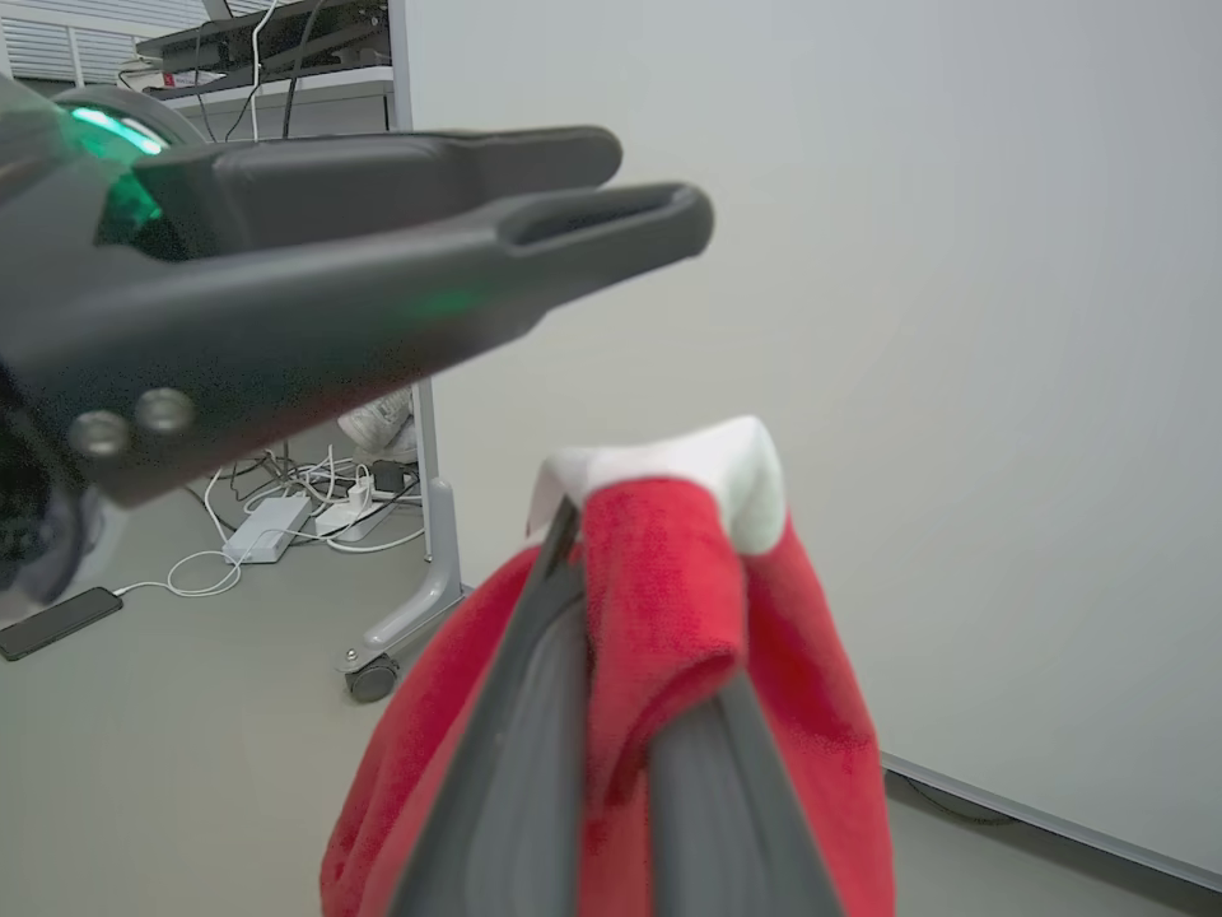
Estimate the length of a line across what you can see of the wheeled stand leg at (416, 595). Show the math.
Real size ≈ 26.5 cm
Edge pixels: (363, 702), (455, 520)
Size in pixels = √((455 - 363)² + (702 - 520)²) = 204 px
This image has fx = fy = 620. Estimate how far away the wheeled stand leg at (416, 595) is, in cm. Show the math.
Depth = focal length × real size / size in pixels = 620 × 26.5 / 204 = 80.5 cm
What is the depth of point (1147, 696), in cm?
51.9
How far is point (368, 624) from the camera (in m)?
0.96
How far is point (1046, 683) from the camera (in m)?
0.56
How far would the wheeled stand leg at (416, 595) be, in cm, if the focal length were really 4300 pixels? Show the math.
Depth = focal length × real size / size in pixels = 4300 × 26.5 / 204 = 558.6 cm
